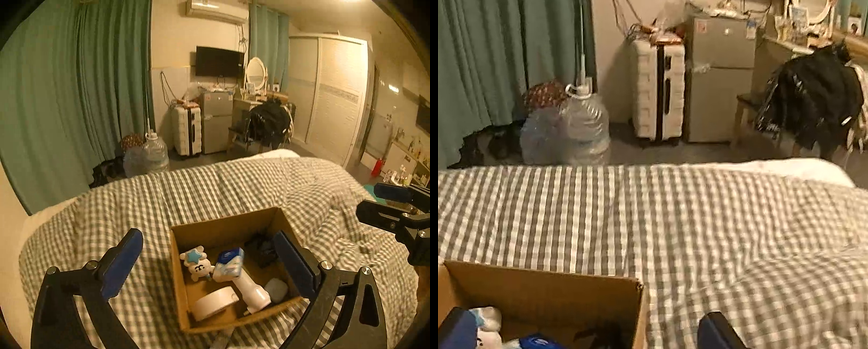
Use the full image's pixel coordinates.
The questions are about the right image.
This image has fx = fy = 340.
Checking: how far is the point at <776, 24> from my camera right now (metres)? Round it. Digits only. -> 2.0
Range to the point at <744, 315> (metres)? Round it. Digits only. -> 0.3
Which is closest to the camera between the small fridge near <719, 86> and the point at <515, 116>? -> small fridge near <719, 86>
